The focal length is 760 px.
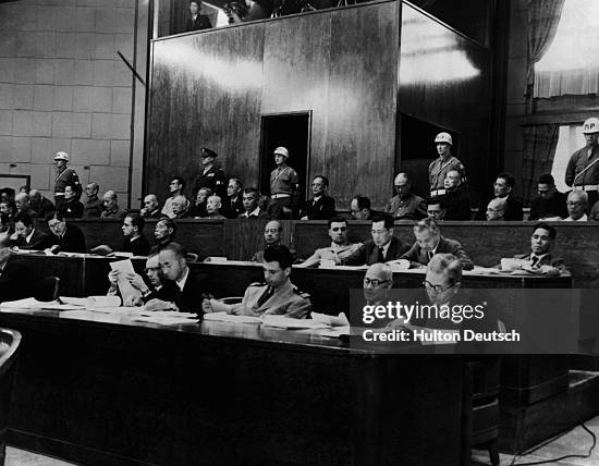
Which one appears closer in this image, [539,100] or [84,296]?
[84,296]

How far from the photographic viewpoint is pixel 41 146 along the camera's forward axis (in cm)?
1212

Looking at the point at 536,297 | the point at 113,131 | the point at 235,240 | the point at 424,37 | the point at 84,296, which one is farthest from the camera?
the point at 113,131

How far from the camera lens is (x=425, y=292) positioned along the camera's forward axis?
413 centimetres

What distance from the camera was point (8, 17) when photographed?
12182mm

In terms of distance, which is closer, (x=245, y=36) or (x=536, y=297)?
(x=536, y=297)

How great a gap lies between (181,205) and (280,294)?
4.13m

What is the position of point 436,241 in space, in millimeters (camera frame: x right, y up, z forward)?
(1009, -60, 5627)

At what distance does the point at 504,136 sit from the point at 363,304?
6579mm

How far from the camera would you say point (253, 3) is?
10.1 meters

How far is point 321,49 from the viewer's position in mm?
8962

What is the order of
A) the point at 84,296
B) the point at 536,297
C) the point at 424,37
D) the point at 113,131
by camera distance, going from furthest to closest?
1. the point at 113,131
2. the point at 424,37
3. the point at 84,296
4. the point at 536,297

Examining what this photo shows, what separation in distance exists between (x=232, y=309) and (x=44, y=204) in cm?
588

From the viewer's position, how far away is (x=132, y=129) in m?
11.8

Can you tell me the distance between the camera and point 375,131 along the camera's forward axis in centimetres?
845

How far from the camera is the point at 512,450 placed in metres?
4.01

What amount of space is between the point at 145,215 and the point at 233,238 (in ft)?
6.29

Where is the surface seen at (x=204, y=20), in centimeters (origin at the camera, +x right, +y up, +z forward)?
(-133, 296, 1057)

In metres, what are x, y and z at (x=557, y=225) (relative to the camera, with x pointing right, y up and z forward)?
(1.89, 0.05, 5.61)

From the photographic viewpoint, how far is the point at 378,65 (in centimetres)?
848

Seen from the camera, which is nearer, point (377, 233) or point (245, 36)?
point (377, 233)

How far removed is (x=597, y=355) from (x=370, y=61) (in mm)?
4484

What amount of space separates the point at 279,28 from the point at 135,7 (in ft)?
11.7
